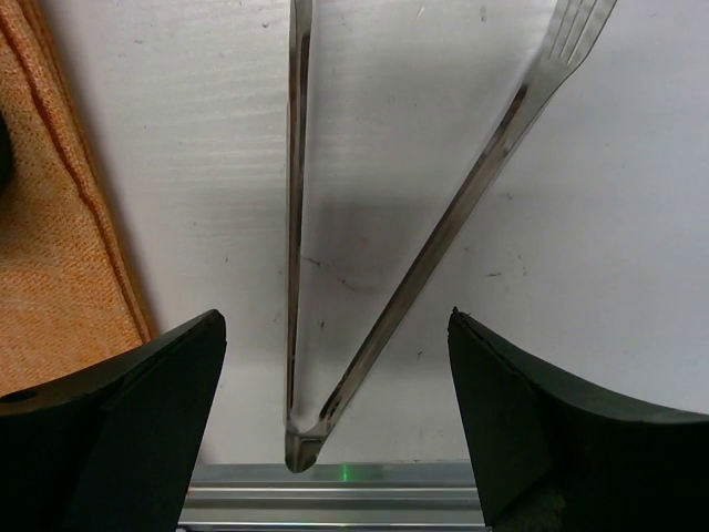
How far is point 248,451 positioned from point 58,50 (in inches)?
8.63

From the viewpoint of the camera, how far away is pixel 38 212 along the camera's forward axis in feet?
0.553

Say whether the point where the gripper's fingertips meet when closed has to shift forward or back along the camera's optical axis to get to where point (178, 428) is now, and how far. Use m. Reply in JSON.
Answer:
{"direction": "back", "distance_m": 0.039}

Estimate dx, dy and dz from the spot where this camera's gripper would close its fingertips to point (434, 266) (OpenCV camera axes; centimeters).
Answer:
(4.1, -1.9, 4.2)

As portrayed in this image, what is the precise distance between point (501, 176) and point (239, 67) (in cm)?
10.5

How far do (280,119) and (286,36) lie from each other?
0.028 metres

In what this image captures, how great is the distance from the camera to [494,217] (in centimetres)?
17.9

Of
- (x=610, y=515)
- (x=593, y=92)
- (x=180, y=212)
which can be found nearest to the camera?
(x=610, y=515)

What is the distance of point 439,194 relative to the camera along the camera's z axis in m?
0.174

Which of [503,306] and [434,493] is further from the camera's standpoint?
[434,493]

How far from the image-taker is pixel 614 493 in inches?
2.33

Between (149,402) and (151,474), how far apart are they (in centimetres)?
1.7

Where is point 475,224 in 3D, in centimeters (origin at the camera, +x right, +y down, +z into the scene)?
(5.0, -2.0, 18.0)

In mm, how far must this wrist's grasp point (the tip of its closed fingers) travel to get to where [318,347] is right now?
71

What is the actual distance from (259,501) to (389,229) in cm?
20.3

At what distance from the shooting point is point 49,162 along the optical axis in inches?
5.99

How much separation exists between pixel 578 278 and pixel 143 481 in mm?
182

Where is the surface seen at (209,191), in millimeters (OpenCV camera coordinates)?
(-59, -33, 175)

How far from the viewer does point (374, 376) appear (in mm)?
225

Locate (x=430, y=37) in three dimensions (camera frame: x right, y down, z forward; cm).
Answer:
(2.5, -7.9, 14.5)

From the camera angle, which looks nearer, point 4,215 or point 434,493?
point 4,215

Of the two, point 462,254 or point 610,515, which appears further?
point 462,254

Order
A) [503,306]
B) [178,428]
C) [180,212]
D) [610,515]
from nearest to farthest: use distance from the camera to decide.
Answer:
[610,515] → [178,428] → [180,212] → [503,306]

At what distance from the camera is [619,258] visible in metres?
0.187

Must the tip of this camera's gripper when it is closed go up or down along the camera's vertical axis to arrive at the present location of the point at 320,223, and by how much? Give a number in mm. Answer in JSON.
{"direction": "up", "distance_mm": 37}

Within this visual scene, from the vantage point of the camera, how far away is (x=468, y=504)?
0.868 ft

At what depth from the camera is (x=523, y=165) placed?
167 mm
